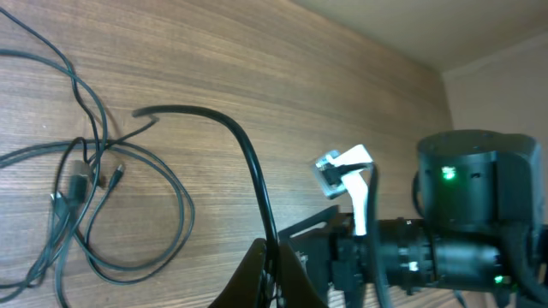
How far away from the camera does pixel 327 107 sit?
54.9cm

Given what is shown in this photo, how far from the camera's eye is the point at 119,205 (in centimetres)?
31.5

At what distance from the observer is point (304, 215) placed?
0.46 m

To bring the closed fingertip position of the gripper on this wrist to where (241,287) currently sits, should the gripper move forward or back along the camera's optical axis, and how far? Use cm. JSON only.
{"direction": "back", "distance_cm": 3.4}

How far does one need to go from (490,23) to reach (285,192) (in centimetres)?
67.2

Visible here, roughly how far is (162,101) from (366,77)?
1.557 feet

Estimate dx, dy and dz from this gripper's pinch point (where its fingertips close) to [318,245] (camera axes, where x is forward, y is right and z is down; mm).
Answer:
(133, 37, 41)

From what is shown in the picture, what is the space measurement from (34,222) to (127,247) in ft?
0.29

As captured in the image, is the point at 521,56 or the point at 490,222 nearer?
the point at 490,222

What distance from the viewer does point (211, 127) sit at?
40.0 cm

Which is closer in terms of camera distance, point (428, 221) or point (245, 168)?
point (428, 221)

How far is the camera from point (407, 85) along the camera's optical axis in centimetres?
75.1

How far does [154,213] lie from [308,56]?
0.40 metres

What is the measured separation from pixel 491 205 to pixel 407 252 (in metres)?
0.07

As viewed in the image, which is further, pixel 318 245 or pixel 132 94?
pixel 132 94

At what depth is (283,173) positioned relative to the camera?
0.46 m

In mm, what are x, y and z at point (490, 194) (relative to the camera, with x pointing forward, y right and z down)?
(187, 147, 27)

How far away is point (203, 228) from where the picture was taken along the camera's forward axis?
1.196 feet

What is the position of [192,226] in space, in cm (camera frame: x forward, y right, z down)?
(35.6, -10.6, 9.2)

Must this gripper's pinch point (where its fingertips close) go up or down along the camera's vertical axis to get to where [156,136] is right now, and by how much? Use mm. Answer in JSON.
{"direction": "up", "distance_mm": 57}

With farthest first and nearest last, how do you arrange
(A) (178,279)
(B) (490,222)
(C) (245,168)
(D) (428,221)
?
(C) (245,168)
(A) (178,279)
(D) (428,221)
(B) (490,222)

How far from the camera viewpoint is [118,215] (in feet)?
1.03

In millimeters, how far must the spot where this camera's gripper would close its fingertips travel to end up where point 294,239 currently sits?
154

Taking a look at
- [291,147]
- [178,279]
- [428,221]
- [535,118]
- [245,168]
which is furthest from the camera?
[535,118]

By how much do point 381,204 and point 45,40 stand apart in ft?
1.97

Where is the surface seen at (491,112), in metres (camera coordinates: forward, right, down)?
(0.810, 0.640, -0.125)

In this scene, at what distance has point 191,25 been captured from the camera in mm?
414
